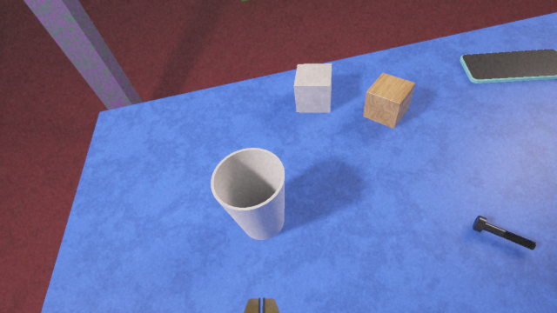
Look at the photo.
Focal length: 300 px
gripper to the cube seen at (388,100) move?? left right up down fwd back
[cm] right: 18.6 / up: 6.7 / forward: 32.9
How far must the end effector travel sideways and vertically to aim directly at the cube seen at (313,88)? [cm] right: 8.2 / up: 8.4
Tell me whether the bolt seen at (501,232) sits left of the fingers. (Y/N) N
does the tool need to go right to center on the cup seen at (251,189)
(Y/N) N
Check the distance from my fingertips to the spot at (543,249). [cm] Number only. 37.3
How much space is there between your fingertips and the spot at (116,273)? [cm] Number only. 33.5
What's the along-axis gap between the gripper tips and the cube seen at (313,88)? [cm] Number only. 37.5
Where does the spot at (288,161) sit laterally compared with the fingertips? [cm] right: 3.9
